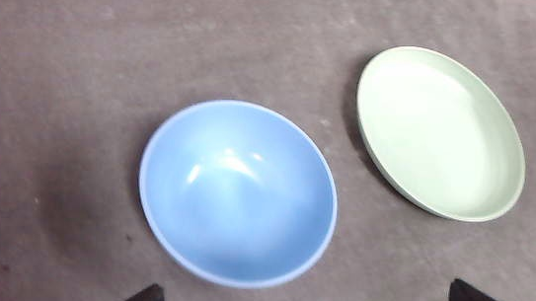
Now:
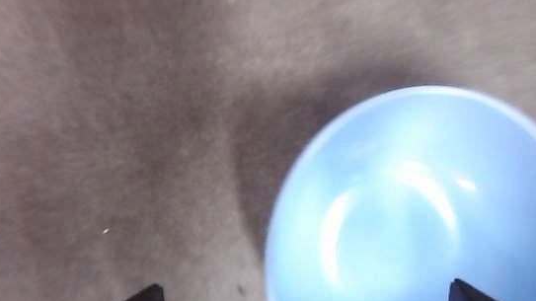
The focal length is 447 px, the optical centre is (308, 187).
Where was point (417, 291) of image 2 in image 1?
[247, 234]
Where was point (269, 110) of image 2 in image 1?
[146, 134]
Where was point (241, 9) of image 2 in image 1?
[127, 81]
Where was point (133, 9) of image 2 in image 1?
[59, 79]
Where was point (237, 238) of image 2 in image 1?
[126, 206]
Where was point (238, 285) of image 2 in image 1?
[127, 235]
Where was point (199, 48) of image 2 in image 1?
[101, 100]
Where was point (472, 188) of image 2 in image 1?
[273, 170]
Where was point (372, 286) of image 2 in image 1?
[218, 232]
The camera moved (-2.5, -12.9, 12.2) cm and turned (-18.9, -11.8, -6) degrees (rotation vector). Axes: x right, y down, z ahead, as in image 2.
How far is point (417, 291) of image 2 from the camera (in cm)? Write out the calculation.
Match in image 1: (247, 234)
Lens distortion: small
Without the rotation = (247, 234) rotated by (18.9, 11.8, 6) degrees = (343, 83)
Parallax in y = 83 - 291 = -208 px
Pixels from centre = 83 - 187 = -104 px
Depth = (focal length × move down - pixels from centre × move ahead) / parallax = (447 × (-12.9) - (-104) × 12.2) / (-208) = (-5766.3 - (-1268.8)) / (-208) = -4497.5 / (-208) = 21.6 cm
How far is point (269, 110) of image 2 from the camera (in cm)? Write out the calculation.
Match in image 1: (146, 134)
Lens distortion: small
Without the rotation = (146, 134) rotated by (18.9, 11.8, 6) degrees = (248, -34)
Parallax in y = -34 - 110 = -144 px
Pixels from centre = -34 - 187 = -221 px
Depth = (focal length × move down - pixels from centre × move ahead) / parallax = (447 × (-12.9) - (-221) × 12.2) / (-144) = (-5766.3 - (-2696.2)) / (-144) = -3070.1 / (-144) = 21.3 cm
